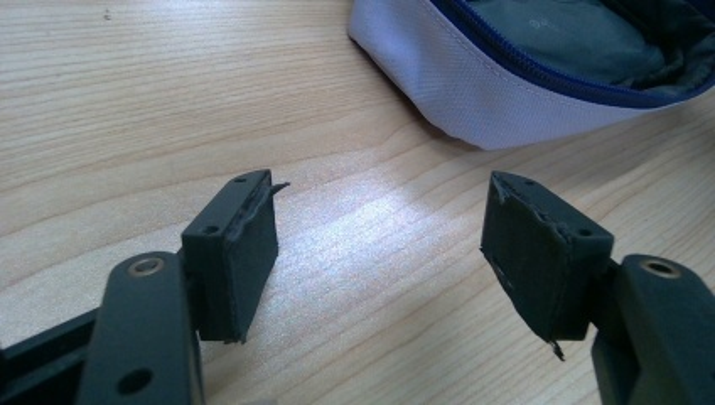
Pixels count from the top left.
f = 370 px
[INFO] more distant of the surface at (403, 372) / the surface at (626, 58): surface at (626, 58)
[INFO] depth at the surface at (351, 36) (cm): 16.8
[INFO] distance from camera to the surface at (336, 279) (cm): 11.3
[INFO] the surface at (639, 134) distance from viewpoint (cm): 20.3
[INFO] the surface at (570, 68) z distance from camera (cm): 20.5
